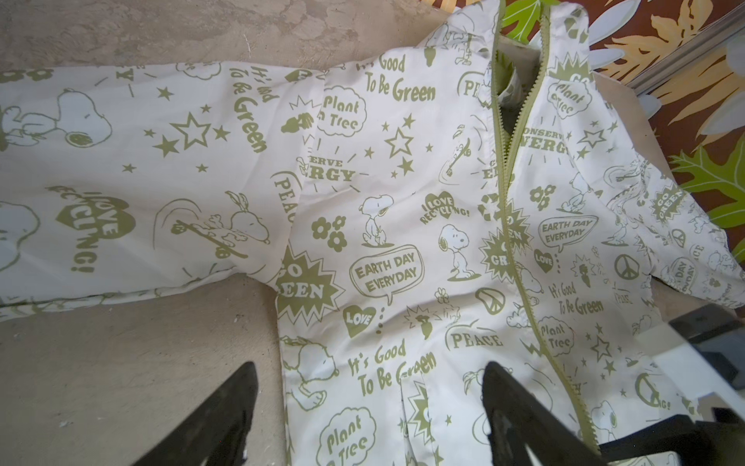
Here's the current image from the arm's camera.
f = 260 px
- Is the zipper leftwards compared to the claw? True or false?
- False
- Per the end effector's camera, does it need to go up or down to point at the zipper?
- Up, in its own frame.
